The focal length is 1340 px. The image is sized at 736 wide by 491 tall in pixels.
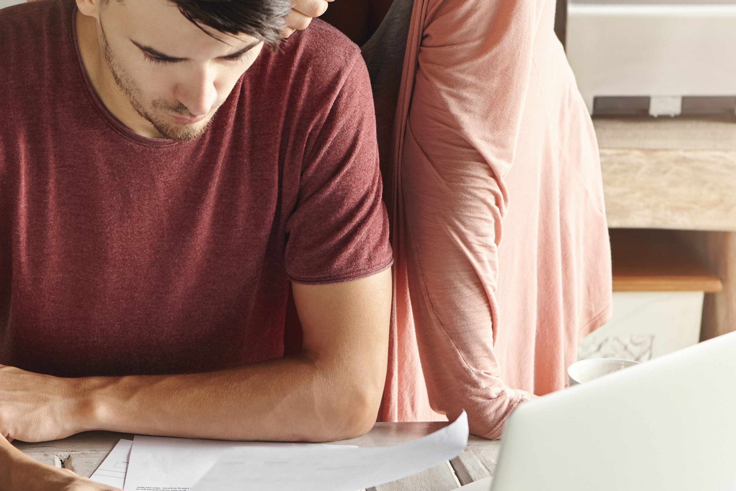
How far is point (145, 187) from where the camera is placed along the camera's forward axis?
126cm

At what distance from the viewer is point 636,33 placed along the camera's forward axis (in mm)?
2156

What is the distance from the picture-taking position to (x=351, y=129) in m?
1.27

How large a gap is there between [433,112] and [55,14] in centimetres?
39

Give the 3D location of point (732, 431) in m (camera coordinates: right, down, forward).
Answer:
(0.26, 0.13, 0.95)

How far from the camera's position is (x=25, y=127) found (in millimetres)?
1229

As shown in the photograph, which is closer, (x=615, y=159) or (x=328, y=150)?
(x=328, y=150)

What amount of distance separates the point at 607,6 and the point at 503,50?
2.78 ft

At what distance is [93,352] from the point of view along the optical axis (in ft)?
4.35

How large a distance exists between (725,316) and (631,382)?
1.53 meters

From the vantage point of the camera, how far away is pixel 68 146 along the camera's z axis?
124cm

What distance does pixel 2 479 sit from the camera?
1031 millimetres

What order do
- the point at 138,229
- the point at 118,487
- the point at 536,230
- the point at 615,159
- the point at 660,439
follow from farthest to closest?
the point at 615,159, the point at 536,230, the point at 138,229, the point at 118,487, the point at 660,439

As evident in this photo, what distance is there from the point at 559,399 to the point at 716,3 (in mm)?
1516

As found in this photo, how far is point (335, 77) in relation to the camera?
1274 mm

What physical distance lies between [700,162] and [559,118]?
60cm

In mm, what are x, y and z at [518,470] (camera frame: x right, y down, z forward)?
(89, 134, 799)

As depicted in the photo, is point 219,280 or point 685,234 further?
point 685,234

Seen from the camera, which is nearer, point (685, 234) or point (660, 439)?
point (660, 439)

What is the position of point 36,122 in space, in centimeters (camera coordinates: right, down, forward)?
(-31, -11, 123)

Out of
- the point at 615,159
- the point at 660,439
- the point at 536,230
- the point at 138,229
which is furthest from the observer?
the point at 615,159

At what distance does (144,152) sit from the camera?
1.25 m

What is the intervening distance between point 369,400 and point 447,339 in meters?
0.15
